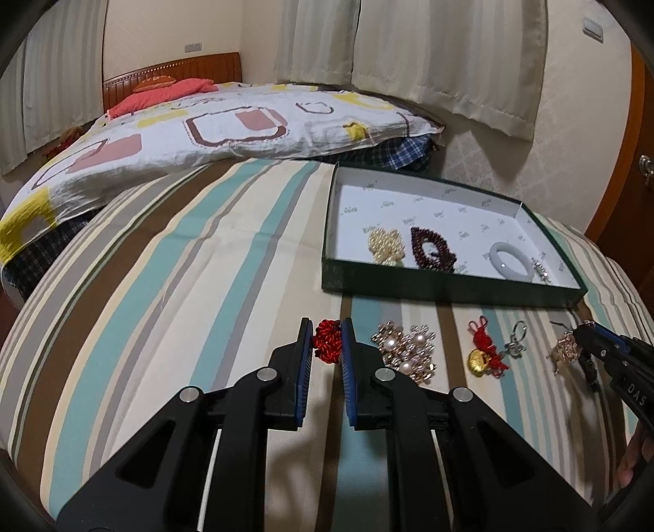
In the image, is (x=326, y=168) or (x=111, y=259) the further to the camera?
(x=326, y=168)

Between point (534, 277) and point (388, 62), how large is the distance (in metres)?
1.06

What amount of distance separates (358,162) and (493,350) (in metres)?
0.74

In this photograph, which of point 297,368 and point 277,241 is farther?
point 277,241

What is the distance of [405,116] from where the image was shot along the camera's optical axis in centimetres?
79.4

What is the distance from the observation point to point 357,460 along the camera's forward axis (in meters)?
0.11

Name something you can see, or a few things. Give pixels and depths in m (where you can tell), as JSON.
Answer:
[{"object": "red-and-gold charm", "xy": [486, 354], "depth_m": 0.160}, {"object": "dark red bead bracelet", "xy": [433, 249]}, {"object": "pearl brooch", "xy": [407, 352], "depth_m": 0.158}, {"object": "bedspread", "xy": [184, 262], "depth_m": 0.217}, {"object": "red knotted ornament", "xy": [325, 344], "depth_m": 0.115}, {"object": "green box", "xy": [449, 286], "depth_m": 0.192}]

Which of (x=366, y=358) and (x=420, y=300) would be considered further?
(x=420, y=300)

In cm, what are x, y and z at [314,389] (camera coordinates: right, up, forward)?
(-0.8, -8.0, 14.6)

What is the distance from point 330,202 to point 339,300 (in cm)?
10.6

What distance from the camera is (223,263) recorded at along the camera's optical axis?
22.2 cm

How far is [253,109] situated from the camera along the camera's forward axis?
2.033 ft

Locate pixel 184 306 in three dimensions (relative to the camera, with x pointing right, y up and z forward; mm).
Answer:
(-117, -35, 181)

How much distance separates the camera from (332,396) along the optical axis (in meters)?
0.14

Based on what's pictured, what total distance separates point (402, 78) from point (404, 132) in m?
0.30

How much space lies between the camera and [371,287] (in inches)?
7.83

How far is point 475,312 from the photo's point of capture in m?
0.20

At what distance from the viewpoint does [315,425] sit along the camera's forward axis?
129 mm
